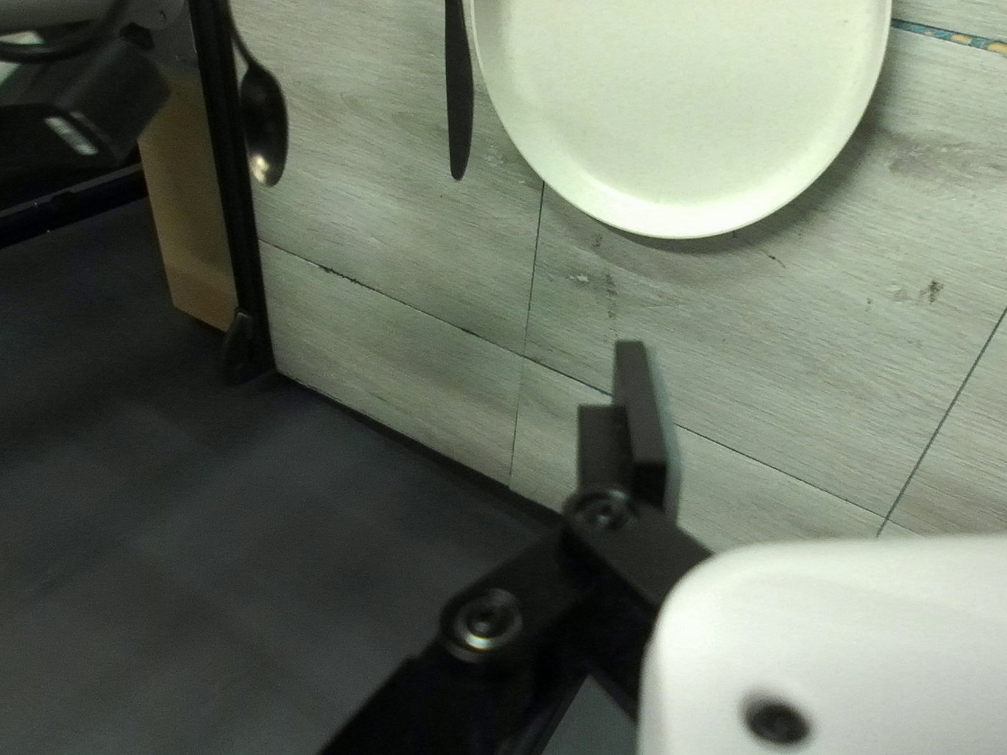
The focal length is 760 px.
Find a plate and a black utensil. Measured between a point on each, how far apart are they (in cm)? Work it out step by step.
Plate: at (682, 103), depth ≈ 46.5 cm
Black utensil: at (454, 111), depth ≈ 55.3 cm
Gap in the image plane ≈ 15.6 cm
Depth gap = 55.3 - 46.5 = 8.8 cm
Distance = sqrt(gap in the image plane^2 + depth gap^2) = sqrt(15.6^2 + 8.8^2) = 17.9 cm
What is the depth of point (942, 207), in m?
0.425
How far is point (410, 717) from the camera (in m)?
0.088
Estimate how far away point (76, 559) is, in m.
0.675
